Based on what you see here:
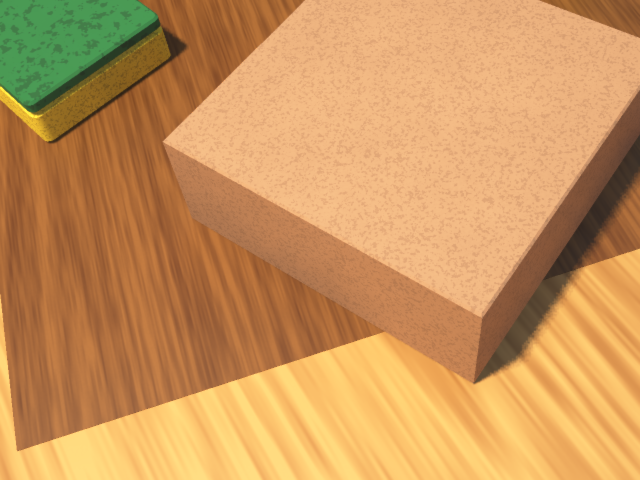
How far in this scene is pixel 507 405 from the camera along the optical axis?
26.4 centimetres

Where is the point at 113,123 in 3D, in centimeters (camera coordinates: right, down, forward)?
(-8.5, -4.8, 34.7)

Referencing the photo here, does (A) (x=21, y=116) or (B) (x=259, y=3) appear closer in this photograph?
(A) (x=21, y=116)

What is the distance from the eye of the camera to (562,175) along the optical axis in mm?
255

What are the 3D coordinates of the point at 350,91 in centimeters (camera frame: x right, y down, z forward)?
(1.0, -5.0, 28.2)

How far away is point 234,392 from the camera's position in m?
0.276

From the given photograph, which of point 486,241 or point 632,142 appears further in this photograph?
point 632,142

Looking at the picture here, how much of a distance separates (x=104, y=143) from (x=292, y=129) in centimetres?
10.2

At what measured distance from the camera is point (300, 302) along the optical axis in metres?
0.291

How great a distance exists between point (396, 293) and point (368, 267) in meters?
0.012

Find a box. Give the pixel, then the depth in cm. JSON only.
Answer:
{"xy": [415, 157], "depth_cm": 26.4}

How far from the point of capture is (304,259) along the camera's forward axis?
27.8 cm

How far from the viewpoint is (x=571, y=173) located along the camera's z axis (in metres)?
0.255

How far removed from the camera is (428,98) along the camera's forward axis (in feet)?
0.909

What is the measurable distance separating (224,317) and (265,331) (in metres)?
0.016

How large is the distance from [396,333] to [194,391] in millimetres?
69

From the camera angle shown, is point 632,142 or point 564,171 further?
point 632,142

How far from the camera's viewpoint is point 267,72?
0.291 meters
